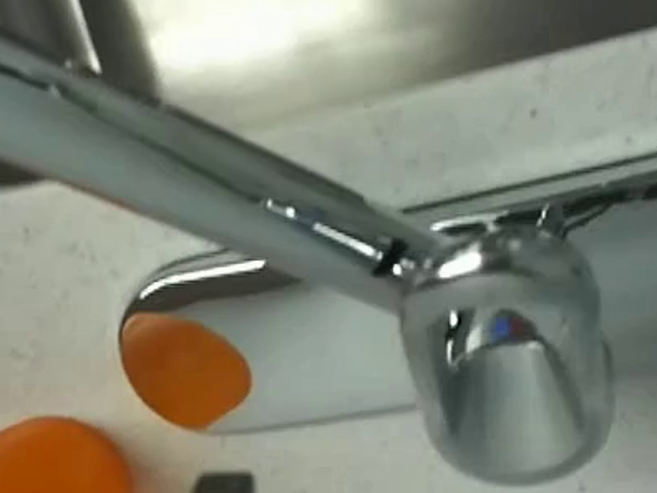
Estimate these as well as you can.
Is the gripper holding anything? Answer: No, I can't see the gripper holding anything in this photo.
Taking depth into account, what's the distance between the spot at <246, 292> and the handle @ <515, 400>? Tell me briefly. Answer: Taking depth into account, the spot at <246, 292> and the handle @ <515, 400> are 13.7 centimeters apart.
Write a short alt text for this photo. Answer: A close-up, slightly blurry view of a shiny chrome faucet beside a metal sink, with a rounded orange shape in one corner.
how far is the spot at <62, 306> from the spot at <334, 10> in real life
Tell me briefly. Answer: distance from the spot at <334, 10> to the spot at <62, 306> is roughly 12.8 centimeters
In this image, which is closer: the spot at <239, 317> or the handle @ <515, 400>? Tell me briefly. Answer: Of the spot at <239, 317> and the handle @ <515, 400>, nearest the camera position is the handle @ <515, 400>.
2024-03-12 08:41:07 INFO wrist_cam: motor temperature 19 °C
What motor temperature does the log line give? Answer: The log line gives a motor temperature of 19 °C.
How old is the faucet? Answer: I can't tell the faucet's age from this photo.
